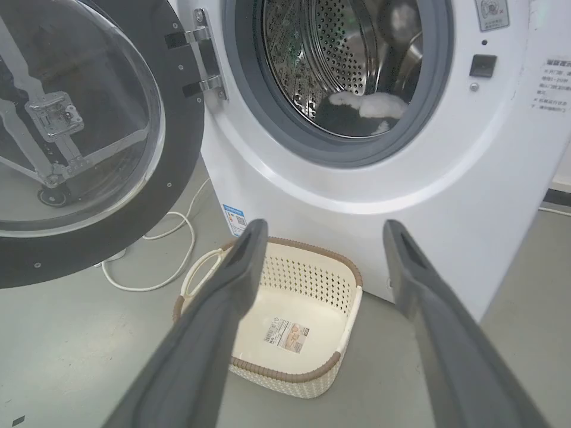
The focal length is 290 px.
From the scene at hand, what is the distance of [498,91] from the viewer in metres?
0.311

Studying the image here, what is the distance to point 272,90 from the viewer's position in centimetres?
57.0

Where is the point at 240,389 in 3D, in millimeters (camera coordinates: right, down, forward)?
(-87, 341, 552)

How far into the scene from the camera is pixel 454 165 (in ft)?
1.256

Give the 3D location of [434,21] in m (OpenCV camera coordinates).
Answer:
(0.165, -0.214, 0.317)

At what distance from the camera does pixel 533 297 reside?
1.882 ft

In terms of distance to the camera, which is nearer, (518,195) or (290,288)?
(518,195)

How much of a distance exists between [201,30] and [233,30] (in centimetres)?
6.4

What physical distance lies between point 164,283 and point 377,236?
1.893ft

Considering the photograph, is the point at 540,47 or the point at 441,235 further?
the point at 441,235

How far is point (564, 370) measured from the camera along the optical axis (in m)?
0.455

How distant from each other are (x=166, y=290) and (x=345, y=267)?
488 mm

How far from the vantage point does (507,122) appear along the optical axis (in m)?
0.306

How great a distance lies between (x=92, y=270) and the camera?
879 mm

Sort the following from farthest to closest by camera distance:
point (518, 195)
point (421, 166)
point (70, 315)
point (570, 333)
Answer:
point (70, 315) > point (570, 333) > point (421, 166) > point (518, 195)

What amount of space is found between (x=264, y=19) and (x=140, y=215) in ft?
1.315

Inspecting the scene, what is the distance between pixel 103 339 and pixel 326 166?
0.645m

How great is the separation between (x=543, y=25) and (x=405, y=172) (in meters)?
0.226

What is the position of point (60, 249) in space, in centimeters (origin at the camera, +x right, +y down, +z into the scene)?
(-32.7, 5.3, 45.5)

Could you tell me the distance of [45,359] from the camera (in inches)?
26.74

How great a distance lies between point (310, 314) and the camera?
0.645m

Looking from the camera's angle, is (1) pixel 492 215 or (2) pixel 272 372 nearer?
(1) pixel 492 215

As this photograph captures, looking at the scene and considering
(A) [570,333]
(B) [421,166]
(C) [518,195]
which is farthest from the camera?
(A) [570,333]
